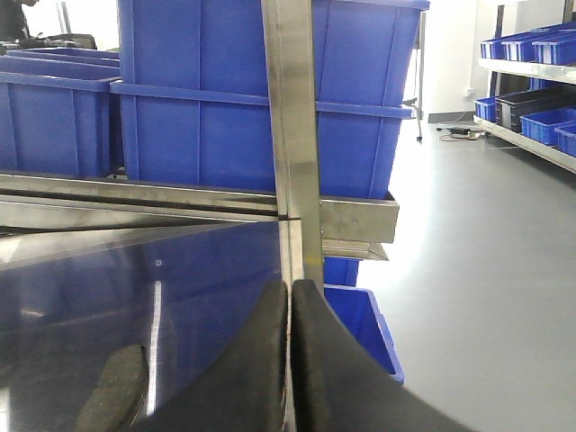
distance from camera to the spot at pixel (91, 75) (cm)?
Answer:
84.6 centimetres
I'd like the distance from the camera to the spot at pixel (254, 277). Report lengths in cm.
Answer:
49.4 centimetres
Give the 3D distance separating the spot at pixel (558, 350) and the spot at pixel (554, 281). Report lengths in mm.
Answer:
543 millimetres
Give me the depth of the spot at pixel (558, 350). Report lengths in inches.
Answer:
64.3 inches
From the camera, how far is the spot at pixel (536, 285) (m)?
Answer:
2.051 metres
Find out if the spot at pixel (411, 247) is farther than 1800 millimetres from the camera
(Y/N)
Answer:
Y
